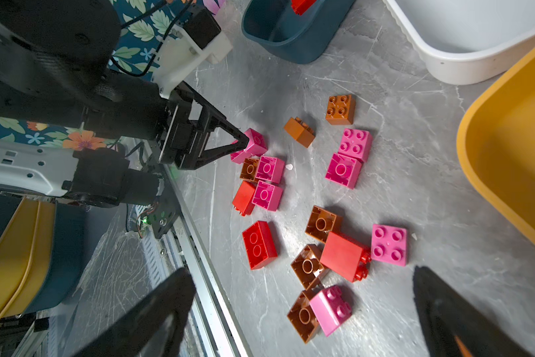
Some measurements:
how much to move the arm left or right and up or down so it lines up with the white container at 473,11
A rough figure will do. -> Go 20 centimetres to the right and 11 centimetres up.
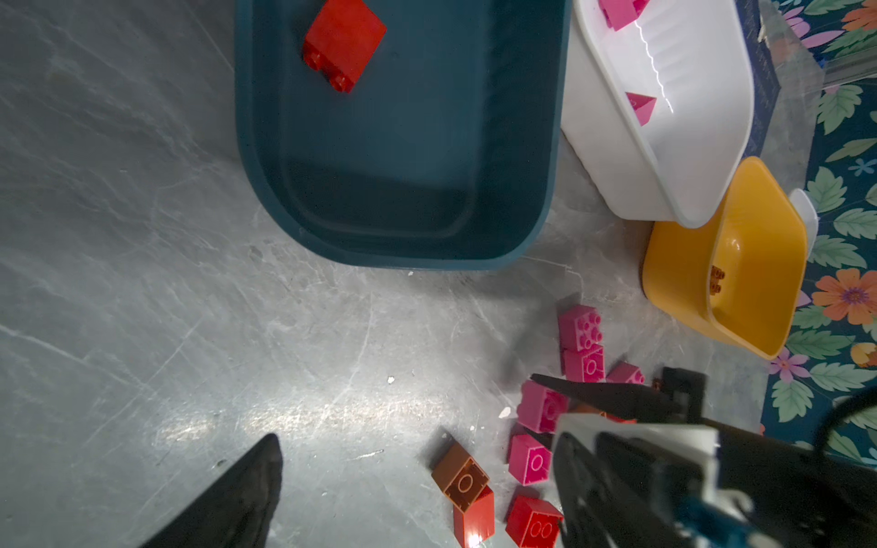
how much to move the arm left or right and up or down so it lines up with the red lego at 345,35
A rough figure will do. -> Go 4 centimetres to the left and 12 centimetres up.
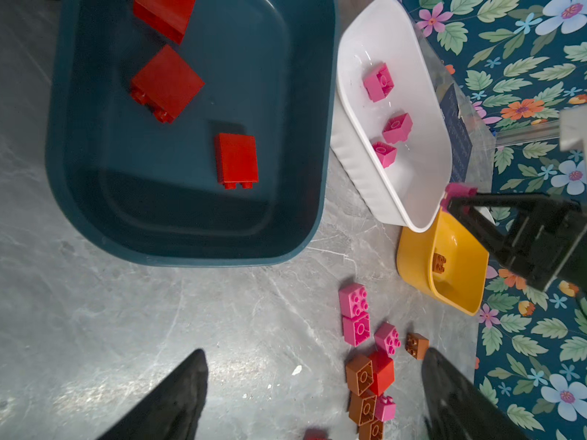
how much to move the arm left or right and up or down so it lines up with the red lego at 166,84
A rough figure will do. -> Go 11 centimetres to the left and 9 centimetres up.
